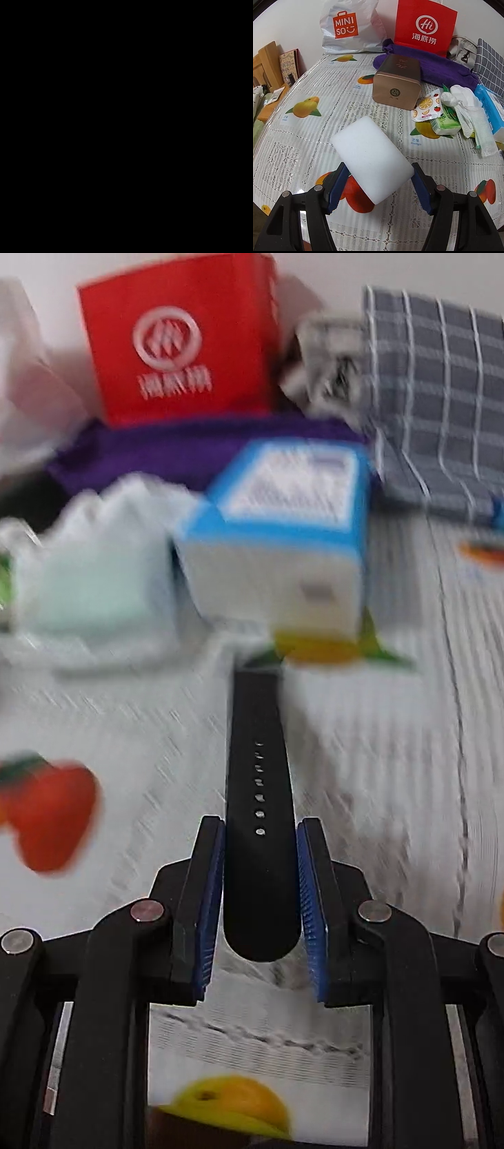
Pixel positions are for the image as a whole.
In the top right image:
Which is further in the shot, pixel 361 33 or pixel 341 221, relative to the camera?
pixel 361 33

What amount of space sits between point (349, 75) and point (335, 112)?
136mm

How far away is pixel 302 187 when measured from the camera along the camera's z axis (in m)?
0.123

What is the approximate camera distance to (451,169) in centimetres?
15.3

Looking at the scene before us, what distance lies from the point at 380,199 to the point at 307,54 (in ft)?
2.601

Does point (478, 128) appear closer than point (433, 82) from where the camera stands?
Yes

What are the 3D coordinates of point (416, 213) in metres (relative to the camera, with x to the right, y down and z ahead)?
(0.050, 0.112, 0.116)

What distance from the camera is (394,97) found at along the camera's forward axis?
8.18 inches

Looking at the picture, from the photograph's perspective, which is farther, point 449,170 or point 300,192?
point 449,170

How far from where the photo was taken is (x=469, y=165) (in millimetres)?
157

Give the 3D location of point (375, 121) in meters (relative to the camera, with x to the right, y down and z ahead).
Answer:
(-0.005, -0.008, 0.201)

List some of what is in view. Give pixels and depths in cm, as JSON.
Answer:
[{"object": "white rectangular foam sponge block", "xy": [370, 162], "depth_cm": 10.0}, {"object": "fruit-print plastic tablecloth", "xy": [304, 146], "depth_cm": 16.1}]

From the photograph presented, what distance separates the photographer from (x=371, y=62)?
33.8 centimetres

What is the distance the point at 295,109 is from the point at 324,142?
116mm

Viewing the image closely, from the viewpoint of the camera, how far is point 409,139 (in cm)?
18.2

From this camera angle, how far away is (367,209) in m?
0.119

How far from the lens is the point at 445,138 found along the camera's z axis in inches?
7.39

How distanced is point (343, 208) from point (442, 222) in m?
0.122
